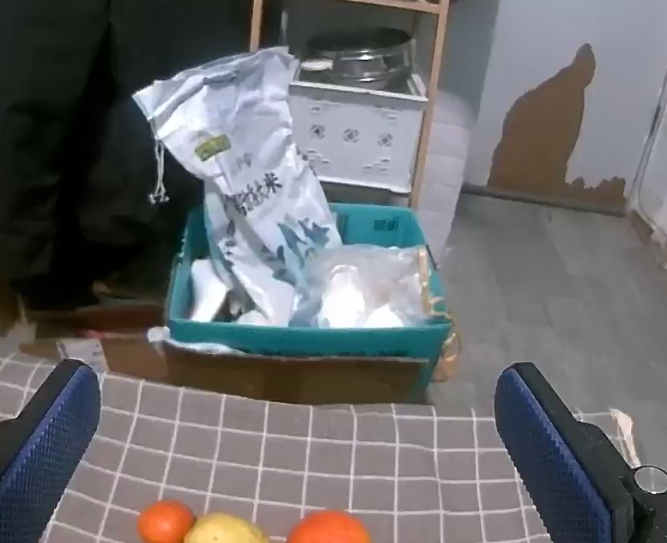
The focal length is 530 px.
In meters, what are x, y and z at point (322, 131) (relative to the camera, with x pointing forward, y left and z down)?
(0.810, 0.017, -0.219)

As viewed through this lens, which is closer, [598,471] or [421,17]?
[598,471]

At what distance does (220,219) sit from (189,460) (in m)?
0.318

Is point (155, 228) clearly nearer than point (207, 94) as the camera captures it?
No

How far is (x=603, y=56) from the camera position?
1465 mm

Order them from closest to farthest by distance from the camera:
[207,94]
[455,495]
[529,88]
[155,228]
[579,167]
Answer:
[455,495] → [207,94] → [155,228] → [529,88] → [579,167]

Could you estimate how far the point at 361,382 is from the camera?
2.255 ft

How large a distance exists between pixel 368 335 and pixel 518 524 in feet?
0.960

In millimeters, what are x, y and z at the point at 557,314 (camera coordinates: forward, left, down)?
(1283, -578, 119)

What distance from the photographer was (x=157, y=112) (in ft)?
1.855

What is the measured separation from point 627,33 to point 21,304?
6.173 feet

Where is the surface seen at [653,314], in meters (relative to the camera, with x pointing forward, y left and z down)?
(1.326, -0.922, 0.139)

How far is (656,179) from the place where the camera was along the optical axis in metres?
1.624

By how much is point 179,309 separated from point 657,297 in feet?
4.541

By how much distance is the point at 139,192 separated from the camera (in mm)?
698

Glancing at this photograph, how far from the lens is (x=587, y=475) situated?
78mm

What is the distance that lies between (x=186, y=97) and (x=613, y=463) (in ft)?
1.972

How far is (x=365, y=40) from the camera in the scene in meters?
0.896

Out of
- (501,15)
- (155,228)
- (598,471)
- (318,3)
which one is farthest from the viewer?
(501,15)

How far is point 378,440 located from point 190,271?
0.381 meters

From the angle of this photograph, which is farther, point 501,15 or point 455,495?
point 501,15

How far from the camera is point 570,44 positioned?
4.764 ft

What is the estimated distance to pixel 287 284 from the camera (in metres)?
0.696
